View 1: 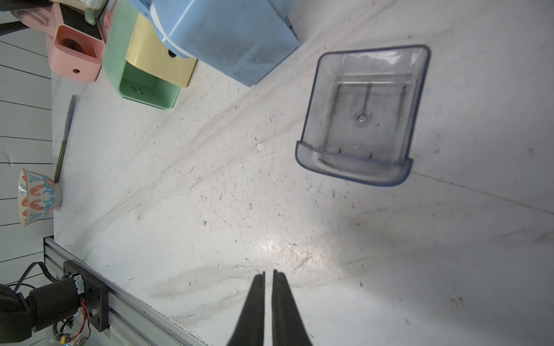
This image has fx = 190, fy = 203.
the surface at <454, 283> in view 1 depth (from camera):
4 inches
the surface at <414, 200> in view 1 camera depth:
4 inches
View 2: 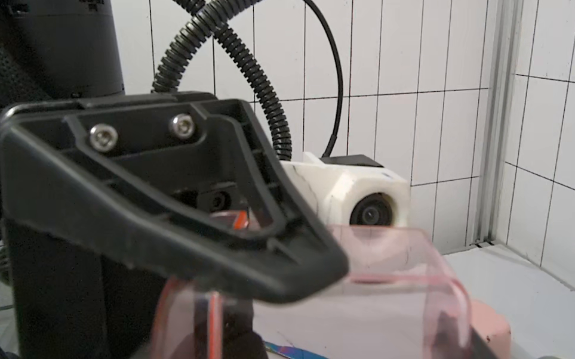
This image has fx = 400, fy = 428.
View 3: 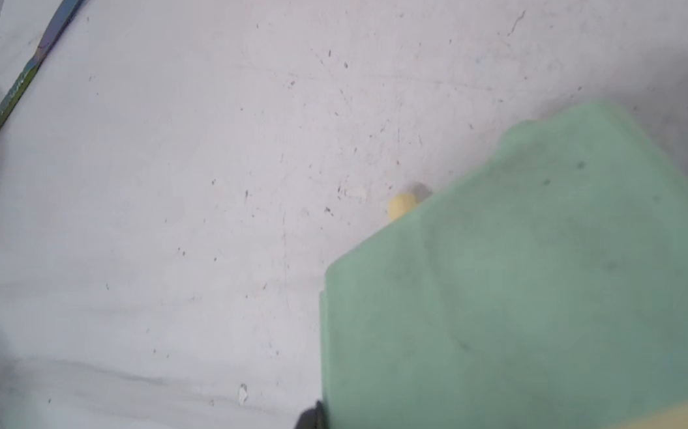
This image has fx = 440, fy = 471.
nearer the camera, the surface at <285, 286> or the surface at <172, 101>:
The surface at <285, 286>
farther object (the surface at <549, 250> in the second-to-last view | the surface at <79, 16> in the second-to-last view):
The surface at <549, 250> in the second-to-last view
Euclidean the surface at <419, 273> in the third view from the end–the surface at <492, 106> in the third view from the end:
3 inches
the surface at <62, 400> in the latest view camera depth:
11 inches
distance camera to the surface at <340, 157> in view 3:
6 inches
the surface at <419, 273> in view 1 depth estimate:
4 inches
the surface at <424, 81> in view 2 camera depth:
27 inches
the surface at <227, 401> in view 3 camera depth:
8 inches
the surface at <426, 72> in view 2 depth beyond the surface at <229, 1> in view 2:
21 inches
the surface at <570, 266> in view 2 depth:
26 inches
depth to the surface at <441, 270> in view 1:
4 inches
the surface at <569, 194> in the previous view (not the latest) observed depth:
25 inches
